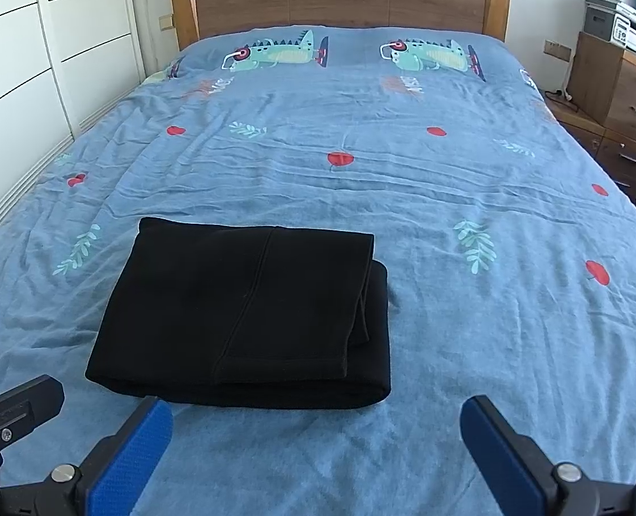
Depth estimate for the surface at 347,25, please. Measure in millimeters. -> Approximately 1294 mm.
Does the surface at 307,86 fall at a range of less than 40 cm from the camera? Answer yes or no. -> No
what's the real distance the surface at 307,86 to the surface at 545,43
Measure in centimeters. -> It comes to 149.4 cm.
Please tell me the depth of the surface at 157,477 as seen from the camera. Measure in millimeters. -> Around 216 mm.
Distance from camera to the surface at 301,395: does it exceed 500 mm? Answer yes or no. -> No
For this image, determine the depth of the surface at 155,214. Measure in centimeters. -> Around 42.5 cm.
